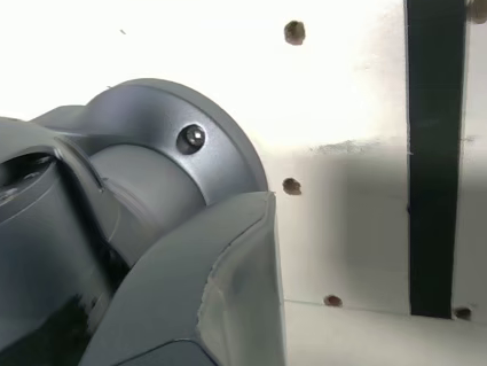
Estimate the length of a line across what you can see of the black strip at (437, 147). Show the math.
True span: about 2.0 cm
Opposite edges: (409, 146), (461, 148)
Span in the image = sqrt((461 - 409)^2 + (148 - 146)^2) = 52 px
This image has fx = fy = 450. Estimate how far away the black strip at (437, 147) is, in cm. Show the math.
Distance = focal length * true span / span in the image = 450 * 2.0 / 52 = 17.3 cm
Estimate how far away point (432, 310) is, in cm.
22.2
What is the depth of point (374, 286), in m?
0.226
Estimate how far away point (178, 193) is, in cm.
18.7
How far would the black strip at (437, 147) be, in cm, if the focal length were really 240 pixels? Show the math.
Distance = focal length * true span / span in the image = 240 * 2.0 / 52 = 9.2 cm
